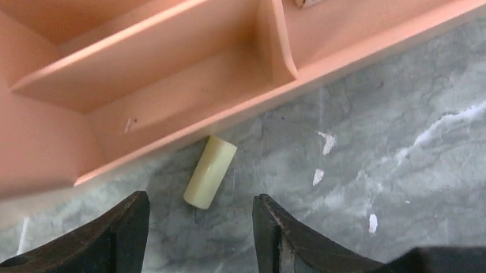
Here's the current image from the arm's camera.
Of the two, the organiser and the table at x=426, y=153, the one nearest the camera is the organiser.
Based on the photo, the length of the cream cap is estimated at 3.2cm.
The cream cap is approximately 1.2cm in width.
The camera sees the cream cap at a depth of 14.7cm.
